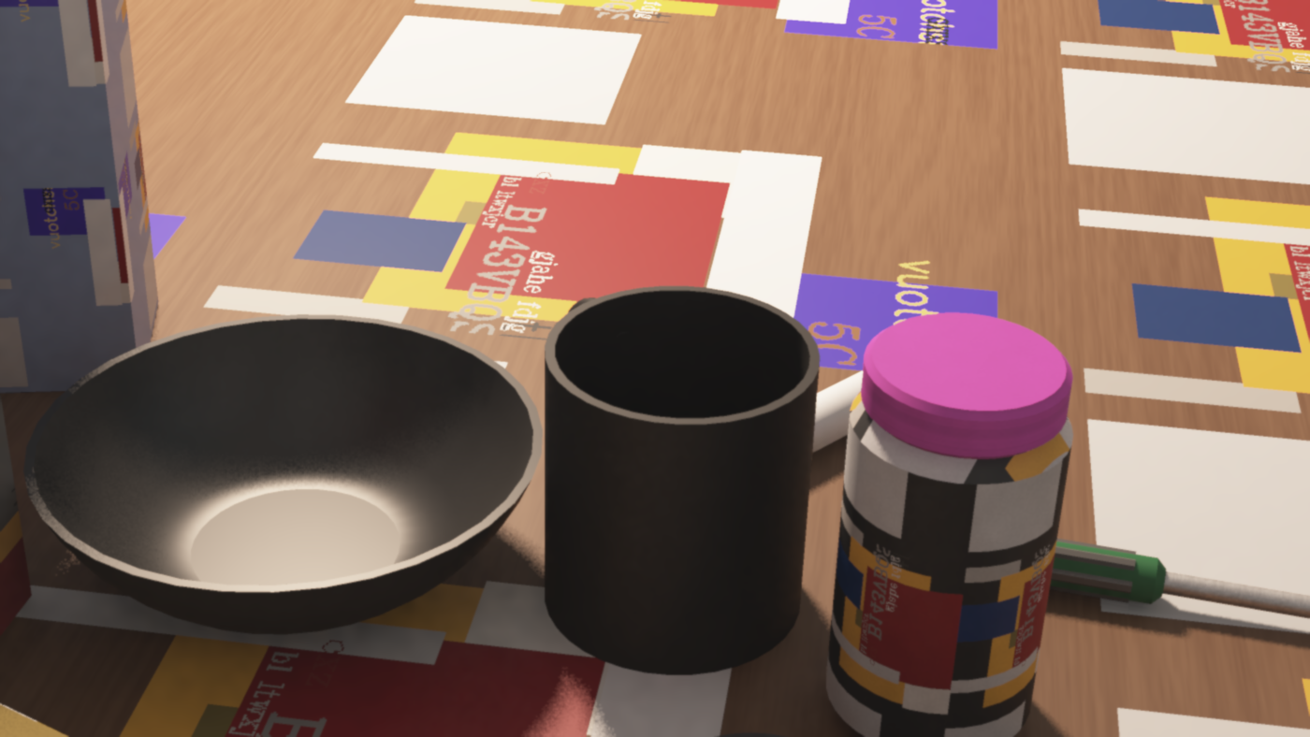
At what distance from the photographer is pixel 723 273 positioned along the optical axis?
2.781 feet

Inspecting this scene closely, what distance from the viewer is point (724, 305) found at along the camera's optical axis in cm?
64.5

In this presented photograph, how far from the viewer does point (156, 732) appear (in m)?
0.594

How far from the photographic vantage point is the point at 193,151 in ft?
3.066

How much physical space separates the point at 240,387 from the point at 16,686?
5.52 inches

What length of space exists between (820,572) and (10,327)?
30.3 cm

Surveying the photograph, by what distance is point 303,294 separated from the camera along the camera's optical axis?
0.822m

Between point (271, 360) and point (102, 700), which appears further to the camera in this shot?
point (271, 360)

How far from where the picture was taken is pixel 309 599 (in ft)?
1.919

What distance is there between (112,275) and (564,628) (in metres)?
0.221

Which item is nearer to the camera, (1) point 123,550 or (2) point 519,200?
(1) point 123,550

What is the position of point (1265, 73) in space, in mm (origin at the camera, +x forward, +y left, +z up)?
(1053, -312, 151)

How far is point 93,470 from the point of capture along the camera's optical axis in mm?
664

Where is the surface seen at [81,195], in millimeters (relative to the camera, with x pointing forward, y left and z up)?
(714, 199, 60)

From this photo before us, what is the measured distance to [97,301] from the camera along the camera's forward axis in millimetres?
735

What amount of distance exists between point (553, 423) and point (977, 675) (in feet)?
0.468

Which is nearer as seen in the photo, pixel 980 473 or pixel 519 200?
pixel 980 473
